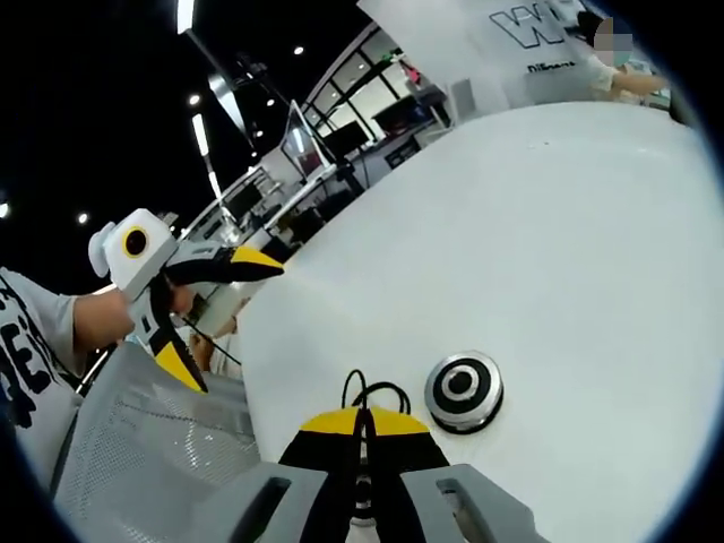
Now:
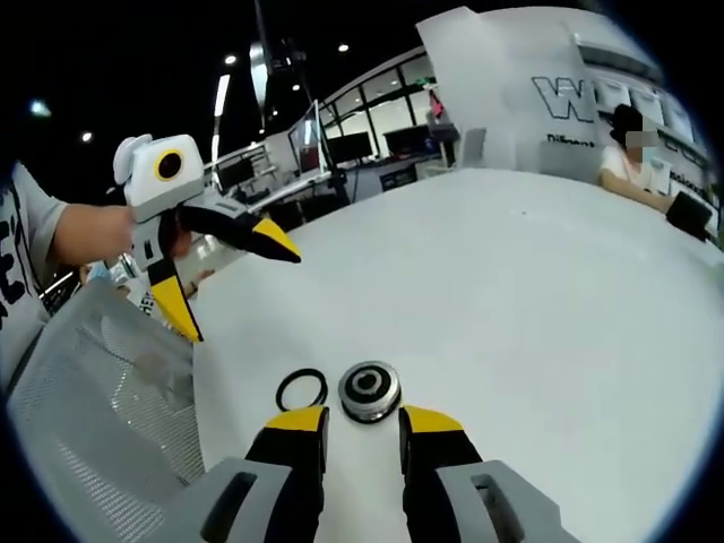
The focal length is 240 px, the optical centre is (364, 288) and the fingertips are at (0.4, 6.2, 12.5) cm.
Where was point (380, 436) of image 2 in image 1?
[486, 444]
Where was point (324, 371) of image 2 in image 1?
[395, 381]
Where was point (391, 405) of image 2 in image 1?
[496, 406]
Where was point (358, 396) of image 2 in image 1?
[452, 404]
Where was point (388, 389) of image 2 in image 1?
[490, 387]
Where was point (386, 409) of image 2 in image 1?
[490, 411]
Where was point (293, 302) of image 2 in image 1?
[337, 308]
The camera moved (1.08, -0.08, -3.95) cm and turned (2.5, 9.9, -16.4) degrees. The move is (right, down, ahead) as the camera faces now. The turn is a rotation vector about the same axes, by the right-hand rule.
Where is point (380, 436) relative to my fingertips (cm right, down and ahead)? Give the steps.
In image 1: (486, 444)
Lens distortion: too large to triangulate
Estimated depth ≈ 13.2 cm
Right of the camera ≈ 1.0 cm
Down from the camera ≈ 9.4 cm
From the fingertips = (right, down, depth) - fingertips = (1.0, 9.4, 13.2) - (0.4, 6.2, 12.5) = (0.6, 3.2, 0.7) cm
Between the fingers? no
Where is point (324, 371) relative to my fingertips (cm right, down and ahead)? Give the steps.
In image 1: (395, 381)
Lens distortion: small
Without the rotation = (395, 381) rotated by (-2.5, -9.9, 16.4) degrees = (325, 393)
Parallax in y = 393 - 371 = 22 px
Pixels from centre = 393 - 288 = 105 px
Depth = (focal length · move down - pixels from centre · move ahead) / parallax = (240 · (-0.08) - 105 · (-3.95)) / 22 = (-19.2 - (-414.75)) / 22 = 395.55 / 22 = 18.0 cm
Right of the camera ≈ -3.2 cm
Down from the camera ≈ 6.6 cm
From the fingertips = (right, down, depth) - fingertips = (-3.2, 6.6, 18.0) - (0.4, 6.2, 12.5) = (-3.6, 0.4, 5.5) cm
Between the fingers? no
